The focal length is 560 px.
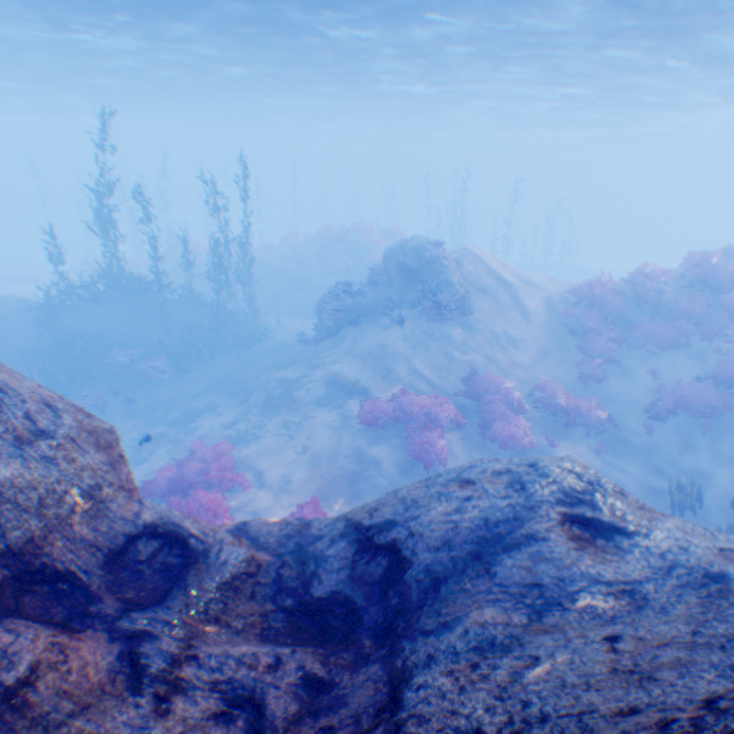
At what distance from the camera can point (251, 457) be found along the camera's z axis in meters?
14.7

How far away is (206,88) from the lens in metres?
40.8

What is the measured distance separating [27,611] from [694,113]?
51323mm

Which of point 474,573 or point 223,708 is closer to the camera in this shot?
point 223,708

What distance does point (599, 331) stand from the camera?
1796 cm

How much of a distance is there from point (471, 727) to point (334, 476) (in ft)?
33.4

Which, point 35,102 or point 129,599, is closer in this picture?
point 129,599

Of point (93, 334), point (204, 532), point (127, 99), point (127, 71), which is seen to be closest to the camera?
point (204, 532)

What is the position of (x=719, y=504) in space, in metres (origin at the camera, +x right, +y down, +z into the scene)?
(8.62, 3.38, 12.61)

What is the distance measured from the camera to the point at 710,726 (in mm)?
2259

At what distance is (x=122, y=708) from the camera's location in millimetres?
3715

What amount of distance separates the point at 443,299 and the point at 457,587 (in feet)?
44.5

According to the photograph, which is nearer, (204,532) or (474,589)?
(474,589)

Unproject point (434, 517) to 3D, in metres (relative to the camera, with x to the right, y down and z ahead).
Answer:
(0.65, 1.40, 5.10)

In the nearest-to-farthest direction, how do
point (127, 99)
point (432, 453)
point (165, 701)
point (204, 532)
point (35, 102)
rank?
point (165, 701) → point (204, 532) → point (432, 453) → point (127, 99) → point (35, 102)

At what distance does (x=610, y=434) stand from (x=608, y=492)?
1087 cm

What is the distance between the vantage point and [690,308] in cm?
1721

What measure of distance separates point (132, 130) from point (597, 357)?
70411mm

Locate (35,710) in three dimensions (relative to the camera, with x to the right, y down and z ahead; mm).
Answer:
(-1961, 2079, 3545)

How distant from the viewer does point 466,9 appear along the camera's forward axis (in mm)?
21226

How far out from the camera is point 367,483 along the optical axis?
12.9 metres

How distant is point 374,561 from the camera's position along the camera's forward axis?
5.06m

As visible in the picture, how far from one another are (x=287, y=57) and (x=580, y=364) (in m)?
23.1
